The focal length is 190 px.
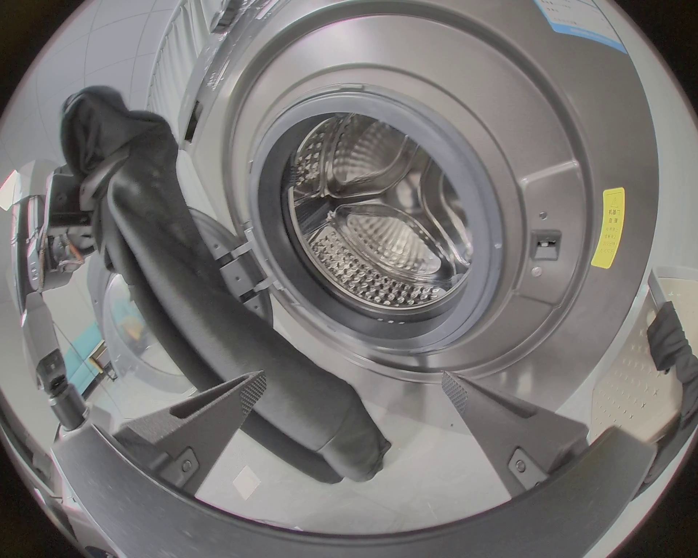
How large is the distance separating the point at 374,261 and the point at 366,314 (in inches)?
9.83

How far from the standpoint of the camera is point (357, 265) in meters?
0.557

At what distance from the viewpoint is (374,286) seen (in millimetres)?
522

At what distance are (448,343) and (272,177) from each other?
30.8cm

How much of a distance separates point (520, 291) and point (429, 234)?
348 mm

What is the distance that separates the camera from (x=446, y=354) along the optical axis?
0.206 m

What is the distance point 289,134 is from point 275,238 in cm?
18.0

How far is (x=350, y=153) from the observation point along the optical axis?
43.9cm

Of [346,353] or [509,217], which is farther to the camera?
[346,353]

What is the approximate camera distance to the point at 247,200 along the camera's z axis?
258 mm

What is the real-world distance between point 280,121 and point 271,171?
8.2 cm

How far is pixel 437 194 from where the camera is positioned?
368mm

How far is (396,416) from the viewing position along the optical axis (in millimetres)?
426

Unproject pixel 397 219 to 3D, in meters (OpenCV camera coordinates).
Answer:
(0.123, -0.152, 0.471)

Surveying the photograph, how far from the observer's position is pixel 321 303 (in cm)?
34.7

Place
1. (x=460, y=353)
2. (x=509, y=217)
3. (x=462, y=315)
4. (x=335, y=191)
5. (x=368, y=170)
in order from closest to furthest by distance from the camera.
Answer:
(x=509, y=217) → (x=462, y=315) → (x=460, y=353) → (x=368, y=170) → (x=335, y=191)

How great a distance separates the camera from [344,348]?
340mm

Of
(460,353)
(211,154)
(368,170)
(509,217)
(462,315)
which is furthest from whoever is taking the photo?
(368,170)

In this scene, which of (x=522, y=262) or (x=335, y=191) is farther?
(x=335, y=191)

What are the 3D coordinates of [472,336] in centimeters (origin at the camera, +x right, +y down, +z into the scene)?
(12.8, 6.2, 17.1)

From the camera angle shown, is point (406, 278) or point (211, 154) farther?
point (406, 278)

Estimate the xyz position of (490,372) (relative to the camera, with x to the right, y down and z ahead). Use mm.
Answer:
(165, 111, 175)

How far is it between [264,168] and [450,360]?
1.093 feet
